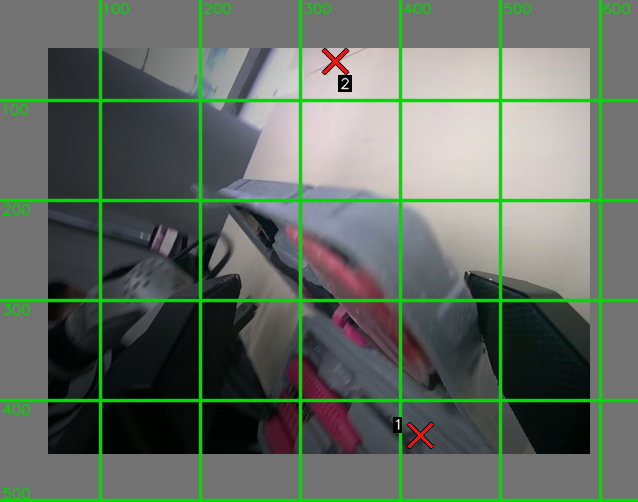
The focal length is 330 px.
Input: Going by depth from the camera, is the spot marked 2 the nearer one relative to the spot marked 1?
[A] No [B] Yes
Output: A
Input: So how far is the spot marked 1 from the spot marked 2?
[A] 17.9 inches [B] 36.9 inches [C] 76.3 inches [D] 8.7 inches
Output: A
